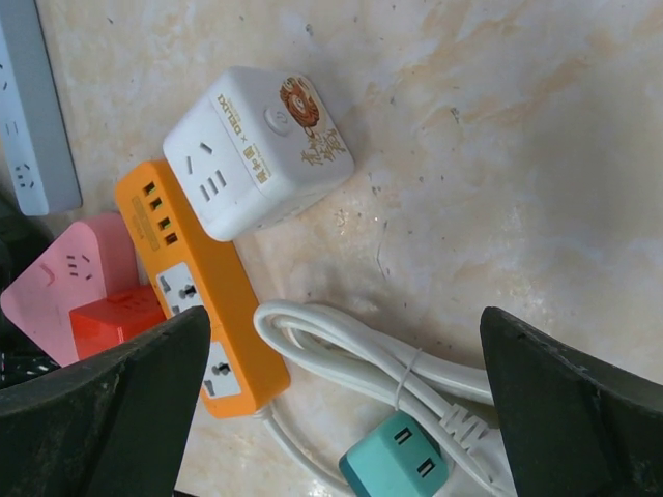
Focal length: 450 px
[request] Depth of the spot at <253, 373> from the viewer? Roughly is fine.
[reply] 26 cm
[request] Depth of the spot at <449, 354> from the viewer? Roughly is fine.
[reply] 22 cm
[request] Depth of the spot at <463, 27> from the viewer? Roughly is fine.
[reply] 18 cm
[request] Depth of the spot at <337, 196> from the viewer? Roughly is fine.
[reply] 23 cm
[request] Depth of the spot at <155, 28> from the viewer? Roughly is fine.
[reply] 27 cm
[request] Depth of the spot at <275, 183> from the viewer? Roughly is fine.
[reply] 18 cm
